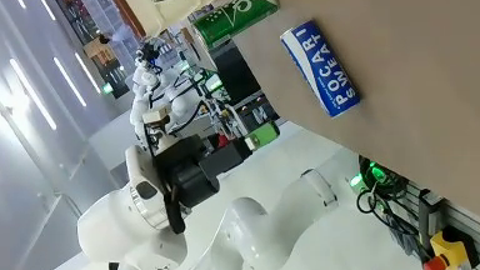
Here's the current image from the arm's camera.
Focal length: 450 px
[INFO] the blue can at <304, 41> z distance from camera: 22.7 inches
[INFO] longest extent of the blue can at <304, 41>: 5.1 inches
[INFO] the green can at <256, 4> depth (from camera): 25.7 inches
